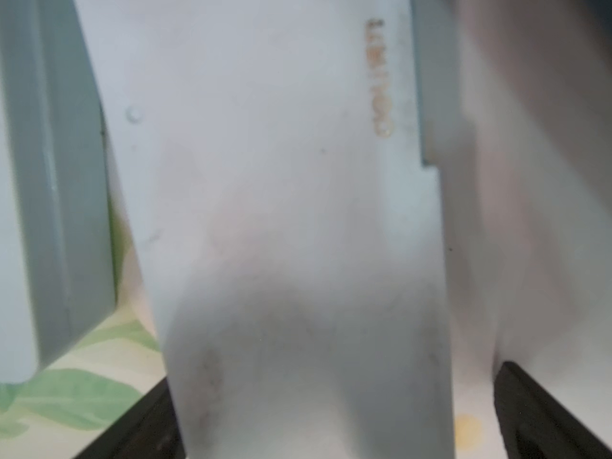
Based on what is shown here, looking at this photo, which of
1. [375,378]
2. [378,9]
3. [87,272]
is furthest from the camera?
[87,272]

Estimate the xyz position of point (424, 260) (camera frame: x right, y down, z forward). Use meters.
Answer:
(0.024, 0.006, 0.064)

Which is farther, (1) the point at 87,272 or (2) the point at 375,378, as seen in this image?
(1) the point at 87,272

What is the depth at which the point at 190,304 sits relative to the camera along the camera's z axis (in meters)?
0.075

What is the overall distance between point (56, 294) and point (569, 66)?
0.136 meters

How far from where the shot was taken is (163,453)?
93 millimetres

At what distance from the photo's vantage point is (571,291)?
83 millimetres

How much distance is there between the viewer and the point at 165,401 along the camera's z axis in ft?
0.294

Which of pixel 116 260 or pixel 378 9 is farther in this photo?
pixel 116 260

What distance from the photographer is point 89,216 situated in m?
0.096

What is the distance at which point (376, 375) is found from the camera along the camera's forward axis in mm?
73

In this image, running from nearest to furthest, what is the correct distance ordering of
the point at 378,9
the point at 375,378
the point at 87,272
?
the point at 378,9
the point at 375,378
the point at 87,272

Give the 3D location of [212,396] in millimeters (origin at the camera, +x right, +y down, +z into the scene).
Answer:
(-20, 35, 81)

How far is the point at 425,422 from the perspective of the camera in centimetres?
7.5

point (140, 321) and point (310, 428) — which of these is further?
point (140, 321)

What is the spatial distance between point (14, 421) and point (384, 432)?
125 mm

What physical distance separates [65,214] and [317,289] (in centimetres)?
6.6

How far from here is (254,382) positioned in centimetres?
7.8

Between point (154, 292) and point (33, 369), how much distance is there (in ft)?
0.124

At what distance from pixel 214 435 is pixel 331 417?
28 millimetres

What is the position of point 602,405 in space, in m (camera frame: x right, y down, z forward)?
(0.091, 0.050, 0.091)

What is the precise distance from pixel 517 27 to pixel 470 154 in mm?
30

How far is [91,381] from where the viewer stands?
0.118 meters
